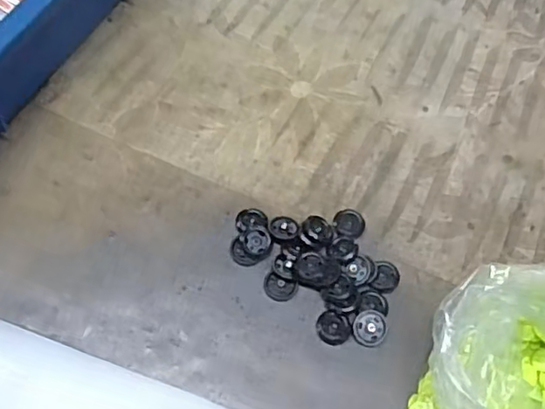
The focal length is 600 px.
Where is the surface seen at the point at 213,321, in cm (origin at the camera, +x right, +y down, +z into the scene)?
(-3.4, 6.8, 35.0)

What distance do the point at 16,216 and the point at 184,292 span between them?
0.378 ft

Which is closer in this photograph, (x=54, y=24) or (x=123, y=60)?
(x=54, y=24)

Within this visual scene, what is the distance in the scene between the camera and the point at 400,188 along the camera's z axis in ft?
1.322

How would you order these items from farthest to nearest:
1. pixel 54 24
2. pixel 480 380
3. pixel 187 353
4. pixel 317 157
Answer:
pixel 317 157
pixel 54 24
pixel 187 353
pixel 480 380

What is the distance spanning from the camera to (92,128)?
40.5 cm

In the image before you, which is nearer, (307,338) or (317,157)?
(307,338)

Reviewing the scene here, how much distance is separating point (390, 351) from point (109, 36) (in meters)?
0.296

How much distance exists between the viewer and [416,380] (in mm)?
341

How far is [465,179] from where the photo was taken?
1.344ft

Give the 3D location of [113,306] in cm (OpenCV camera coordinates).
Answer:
(-9.1, 5.9, 34.9)

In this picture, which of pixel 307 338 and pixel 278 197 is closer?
pixel 307 338

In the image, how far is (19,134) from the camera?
396 millimetres

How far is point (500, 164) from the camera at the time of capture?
1.369 feet

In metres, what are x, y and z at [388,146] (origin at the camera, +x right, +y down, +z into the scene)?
(0.081, -0.041, 0.418)

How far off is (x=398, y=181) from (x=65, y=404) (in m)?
0.244

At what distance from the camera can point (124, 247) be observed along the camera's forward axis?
36.7 centimetres

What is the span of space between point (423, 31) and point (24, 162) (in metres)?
0.309

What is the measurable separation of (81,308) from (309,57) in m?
0.241

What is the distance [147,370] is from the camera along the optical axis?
332 millimetres

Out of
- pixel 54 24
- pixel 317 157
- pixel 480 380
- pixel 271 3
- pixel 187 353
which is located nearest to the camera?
pixel 480 380

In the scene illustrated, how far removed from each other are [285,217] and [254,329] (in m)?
0.074

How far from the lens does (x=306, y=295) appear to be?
0.360m
